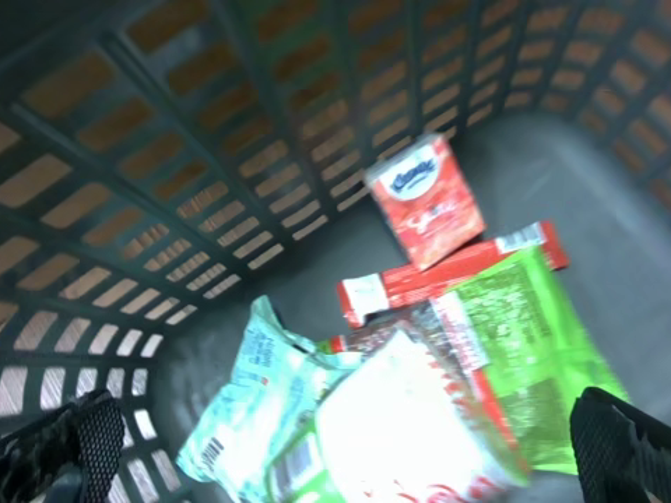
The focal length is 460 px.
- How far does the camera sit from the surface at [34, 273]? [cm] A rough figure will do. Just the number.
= 20
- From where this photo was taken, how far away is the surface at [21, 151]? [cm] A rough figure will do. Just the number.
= 15
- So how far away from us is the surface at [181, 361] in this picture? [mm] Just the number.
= 329
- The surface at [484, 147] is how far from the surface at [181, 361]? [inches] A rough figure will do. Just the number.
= 11
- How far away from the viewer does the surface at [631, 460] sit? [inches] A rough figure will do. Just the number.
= 3
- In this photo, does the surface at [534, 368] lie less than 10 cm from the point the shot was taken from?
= No.
